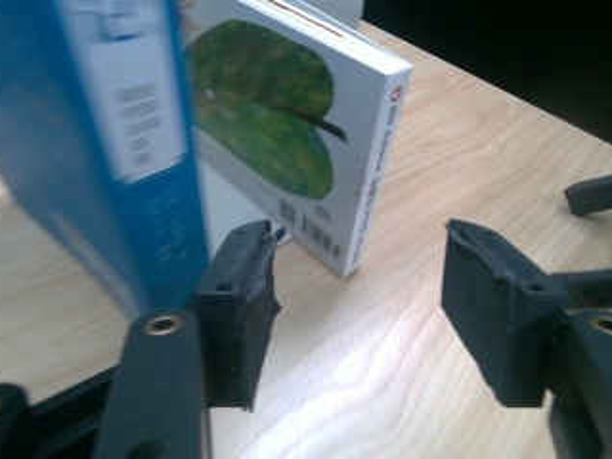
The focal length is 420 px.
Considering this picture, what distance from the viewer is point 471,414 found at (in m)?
0.20

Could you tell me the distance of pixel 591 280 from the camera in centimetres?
22.0

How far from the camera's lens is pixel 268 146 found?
9.37 inches

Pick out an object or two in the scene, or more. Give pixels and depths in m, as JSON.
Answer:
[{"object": "green leaf cover", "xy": [293, 123], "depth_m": 0.211}, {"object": "blue book", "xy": [102, 134], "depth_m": 0.101}]

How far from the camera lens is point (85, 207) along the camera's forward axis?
0.457 ft

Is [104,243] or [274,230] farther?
[274,230]

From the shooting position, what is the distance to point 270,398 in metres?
0.20

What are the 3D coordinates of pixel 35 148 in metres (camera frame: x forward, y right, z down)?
(0.142, -0.092, -0.028)

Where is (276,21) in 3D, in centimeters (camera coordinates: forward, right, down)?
(18.5, -1.3, -9.3)

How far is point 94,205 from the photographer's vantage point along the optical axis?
0.421ft

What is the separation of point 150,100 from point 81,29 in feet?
0.07

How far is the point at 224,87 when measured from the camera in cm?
24.2

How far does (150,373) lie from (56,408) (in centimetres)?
1.8

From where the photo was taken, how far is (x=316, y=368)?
0.687ft

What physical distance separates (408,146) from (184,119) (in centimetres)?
26.3

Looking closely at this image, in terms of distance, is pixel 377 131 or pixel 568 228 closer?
pixel 377 131

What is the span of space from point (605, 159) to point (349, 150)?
30.3 centimetres

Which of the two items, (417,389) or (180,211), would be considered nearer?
(180,211)
